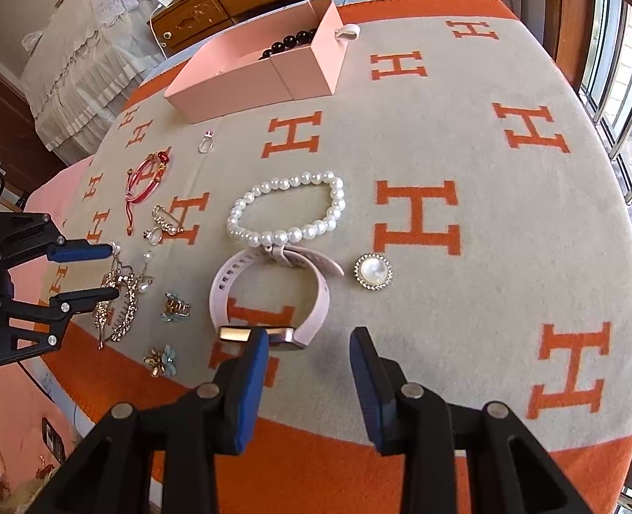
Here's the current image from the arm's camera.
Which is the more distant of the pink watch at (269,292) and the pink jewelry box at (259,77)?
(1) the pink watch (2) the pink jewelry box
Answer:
(2)
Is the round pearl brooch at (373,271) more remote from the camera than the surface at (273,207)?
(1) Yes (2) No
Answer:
(2)
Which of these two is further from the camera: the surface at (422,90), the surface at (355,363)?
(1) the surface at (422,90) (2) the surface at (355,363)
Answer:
(1)
